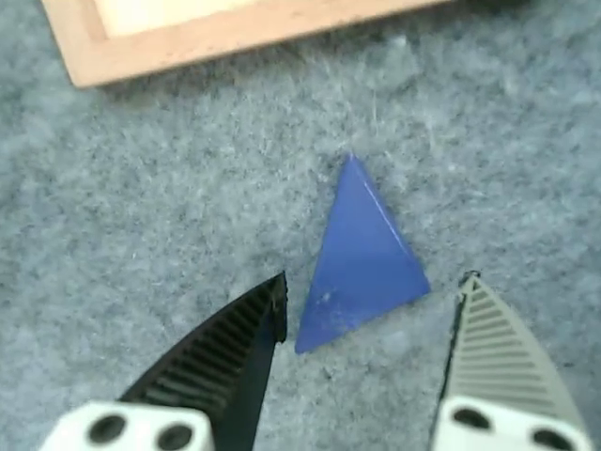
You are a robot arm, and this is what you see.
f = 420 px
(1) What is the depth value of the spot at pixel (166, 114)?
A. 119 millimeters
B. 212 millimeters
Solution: A.
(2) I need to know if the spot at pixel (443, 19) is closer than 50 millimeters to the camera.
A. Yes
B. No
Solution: B.
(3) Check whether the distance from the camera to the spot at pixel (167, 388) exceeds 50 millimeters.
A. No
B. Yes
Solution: B.
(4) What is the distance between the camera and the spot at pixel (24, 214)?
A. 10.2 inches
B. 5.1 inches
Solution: B.
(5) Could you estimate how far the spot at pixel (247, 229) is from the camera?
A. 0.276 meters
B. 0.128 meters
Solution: B.
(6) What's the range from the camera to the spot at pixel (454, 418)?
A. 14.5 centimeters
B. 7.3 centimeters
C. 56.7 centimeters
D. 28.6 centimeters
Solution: B.
